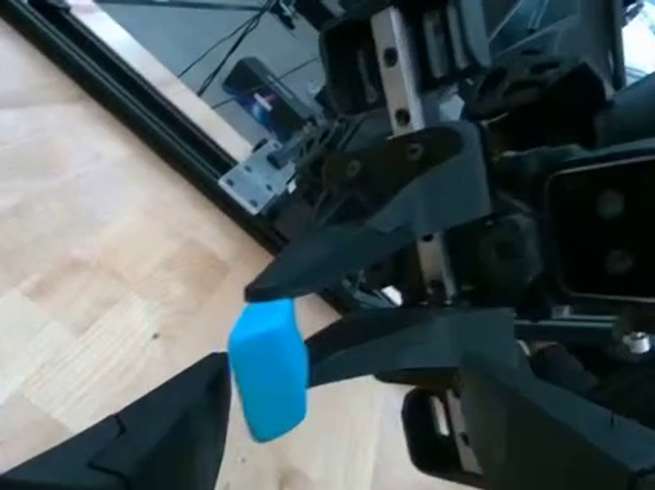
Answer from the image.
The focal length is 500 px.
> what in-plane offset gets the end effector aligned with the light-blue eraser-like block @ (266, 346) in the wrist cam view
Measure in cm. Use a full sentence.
Before approaching the light-blue eraser-like block @ (266, 346), the arm must first move 1.6 cm to the left and 1.0 cm up.
